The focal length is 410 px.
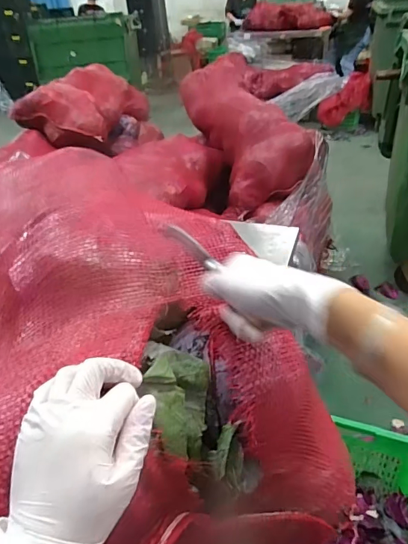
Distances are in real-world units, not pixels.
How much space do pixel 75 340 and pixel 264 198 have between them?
1341 millimetres

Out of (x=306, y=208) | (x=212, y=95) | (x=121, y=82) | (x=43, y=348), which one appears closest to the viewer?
(x=43, y=348)

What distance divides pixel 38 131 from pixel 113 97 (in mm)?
384

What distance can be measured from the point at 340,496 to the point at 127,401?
0.311 metres

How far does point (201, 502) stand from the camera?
379 millimetres

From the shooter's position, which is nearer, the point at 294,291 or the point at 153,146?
the point at 294,291

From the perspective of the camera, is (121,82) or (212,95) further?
(121,82)

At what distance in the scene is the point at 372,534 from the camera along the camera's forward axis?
3.324ft

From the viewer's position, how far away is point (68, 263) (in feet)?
1.312

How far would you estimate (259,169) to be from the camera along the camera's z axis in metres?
1.559

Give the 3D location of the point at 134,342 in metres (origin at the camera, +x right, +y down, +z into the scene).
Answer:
(-0.060, 0.061, 0.359)

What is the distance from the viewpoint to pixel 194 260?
470 mm

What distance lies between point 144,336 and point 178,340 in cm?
7.7

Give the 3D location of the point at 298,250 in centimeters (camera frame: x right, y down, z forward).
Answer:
(30.0, -6.9, 130.4)

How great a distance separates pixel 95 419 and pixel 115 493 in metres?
0.046

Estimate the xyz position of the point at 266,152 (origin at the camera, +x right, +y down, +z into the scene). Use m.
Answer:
(0.233, -0.447, 1.541)

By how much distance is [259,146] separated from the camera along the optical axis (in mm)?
1549

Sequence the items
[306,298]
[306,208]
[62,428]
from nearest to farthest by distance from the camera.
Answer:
[62,428], [306,298], [306,208]

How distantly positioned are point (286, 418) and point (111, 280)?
22.2cm

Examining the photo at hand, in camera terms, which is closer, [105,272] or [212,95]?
[105,272]

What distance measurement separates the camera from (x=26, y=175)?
65.4 centimetres

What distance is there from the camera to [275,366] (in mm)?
403

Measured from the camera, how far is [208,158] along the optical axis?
1.640 meters
